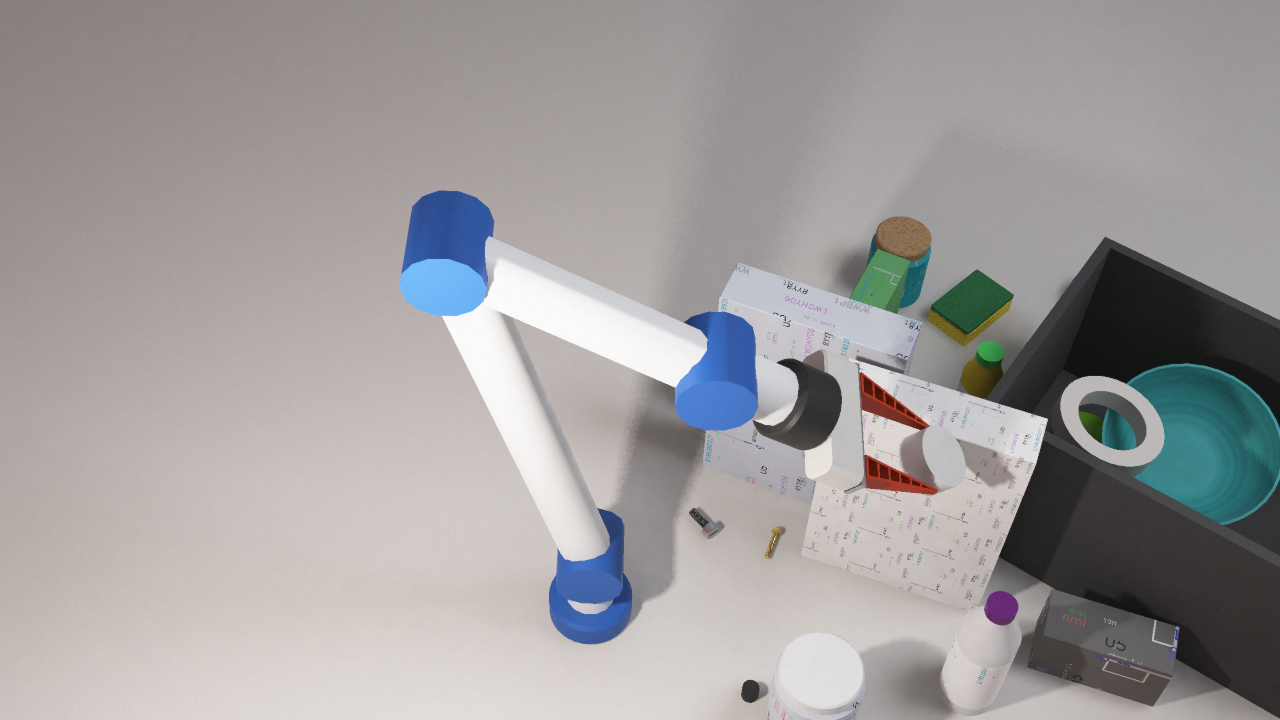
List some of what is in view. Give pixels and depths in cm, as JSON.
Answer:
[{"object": "bottle", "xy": [980, 655], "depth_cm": 144.1}]

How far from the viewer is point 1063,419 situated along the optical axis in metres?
1.548

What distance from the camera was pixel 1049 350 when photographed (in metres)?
1.646

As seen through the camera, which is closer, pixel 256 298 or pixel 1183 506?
pixel 1183 506

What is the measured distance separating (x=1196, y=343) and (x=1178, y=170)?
47.5 cm

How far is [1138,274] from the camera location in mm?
1658

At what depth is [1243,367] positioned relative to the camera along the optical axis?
1.652m

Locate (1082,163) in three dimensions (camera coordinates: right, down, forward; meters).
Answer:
(0.616, -0.273, 2.064)

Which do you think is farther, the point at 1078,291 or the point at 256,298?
the point at 256,298

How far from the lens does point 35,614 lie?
1582 millimetres

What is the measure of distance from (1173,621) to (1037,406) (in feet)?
1.097

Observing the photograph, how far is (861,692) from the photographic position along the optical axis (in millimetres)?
1428

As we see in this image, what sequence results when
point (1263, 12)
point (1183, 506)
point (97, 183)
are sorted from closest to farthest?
point (1183, 506)
point (97, 183)
point (1263, 12)

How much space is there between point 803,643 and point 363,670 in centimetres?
46.4

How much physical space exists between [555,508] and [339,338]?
544 mm

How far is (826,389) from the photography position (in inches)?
49.51

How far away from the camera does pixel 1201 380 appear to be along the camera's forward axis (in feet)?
5.349

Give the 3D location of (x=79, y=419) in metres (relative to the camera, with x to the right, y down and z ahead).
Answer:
(-0.659, 0.070, 1.745)
